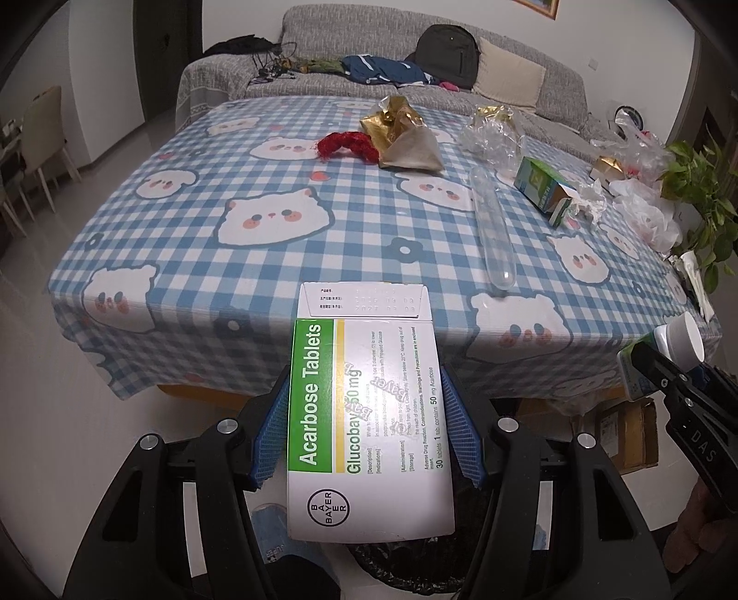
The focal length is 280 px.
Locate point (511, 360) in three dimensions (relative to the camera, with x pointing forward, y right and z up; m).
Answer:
(0.218, 0.125, -0.049)

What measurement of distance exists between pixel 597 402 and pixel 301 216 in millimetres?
659

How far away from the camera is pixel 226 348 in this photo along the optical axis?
0.204 meters

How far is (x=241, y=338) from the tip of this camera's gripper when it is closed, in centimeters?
10.7

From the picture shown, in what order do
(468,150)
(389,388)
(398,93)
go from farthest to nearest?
(398,93), (468,150), (389,388)

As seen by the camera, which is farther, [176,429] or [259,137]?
[176,429]

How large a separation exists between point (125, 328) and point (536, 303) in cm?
36.6

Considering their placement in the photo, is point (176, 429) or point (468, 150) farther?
point (176, 429)

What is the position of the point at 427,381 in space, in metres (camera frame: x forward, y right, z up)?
(0.108, 0.024, -0.031)

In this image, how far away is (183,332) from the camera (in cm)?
18.7

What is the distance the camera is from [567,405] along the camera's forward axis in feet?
1.361

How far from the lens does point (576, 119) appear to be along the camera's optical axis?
1.171 meters

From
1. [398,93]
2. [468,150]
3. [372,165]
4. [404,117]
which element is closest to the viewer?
[404,117]

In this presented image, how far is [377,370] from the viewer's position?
0.110 m

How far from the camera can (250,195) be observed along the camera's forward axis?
0.838ft

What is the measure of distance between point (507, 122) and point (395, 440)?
44.7cm

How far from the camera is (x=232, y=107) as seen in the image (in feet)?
1.544

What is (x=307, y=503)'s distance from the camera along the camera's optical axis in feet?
0.259

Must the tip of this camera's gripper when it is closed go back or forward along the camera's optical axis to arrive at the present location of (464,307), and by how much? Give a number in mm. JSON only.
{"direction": "forward", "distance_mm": 69}

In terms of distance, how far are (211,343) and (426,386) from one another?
0.172 m

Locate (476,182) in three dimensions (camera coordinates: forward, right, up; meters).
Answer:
(0.313, 0.137, 0.150)

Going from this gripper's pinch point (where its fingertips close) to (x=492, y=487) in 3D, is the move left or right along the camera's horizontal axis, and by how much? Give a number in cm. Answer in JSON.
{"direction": "right", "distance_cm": 3.4}

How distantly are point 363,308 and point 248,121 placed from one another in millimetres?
478

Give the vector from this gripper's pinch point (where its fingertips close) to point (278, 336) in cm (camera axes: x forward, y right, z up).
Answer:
(5.5, -5.9, 1.2)

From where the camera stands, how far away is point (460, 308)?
19.8 centimetres

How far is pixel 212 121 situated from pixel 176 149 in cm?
13.5

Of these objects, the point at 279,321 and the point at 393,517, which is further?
the point at 279,321
